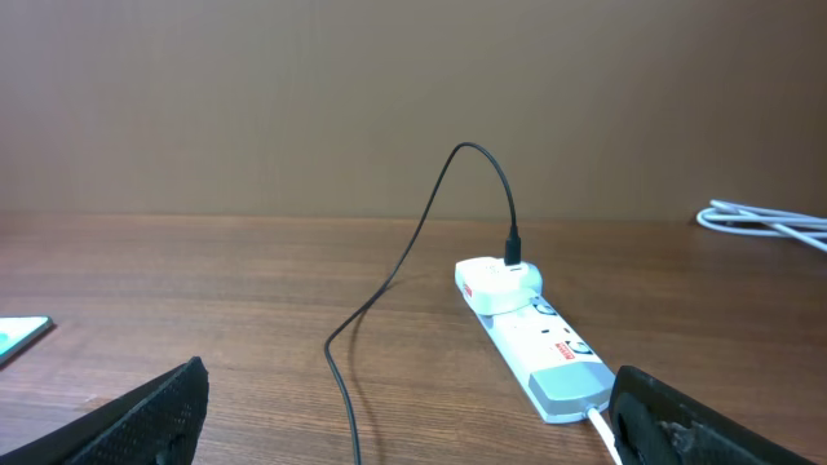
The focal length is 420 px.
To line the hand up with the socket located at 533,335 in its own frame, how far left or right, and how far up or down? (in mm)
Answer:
Right 100 millimetres, then down 150 millimetres.
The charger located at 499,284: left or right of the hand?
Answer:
Right.
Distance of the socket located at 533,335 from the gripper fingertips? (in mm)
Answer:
275 millimetres.
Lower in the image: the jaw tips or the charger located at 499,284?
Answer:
The jaw tips.
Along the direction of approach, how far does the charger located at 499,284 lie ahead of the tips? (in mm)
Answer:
242 millimetres.
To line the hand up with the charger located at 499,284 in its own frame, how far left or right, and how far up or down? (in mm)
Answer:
Right 77 millimetres, then down 123 millimetres.
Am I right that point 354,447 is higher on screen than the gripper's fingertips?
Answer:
No.
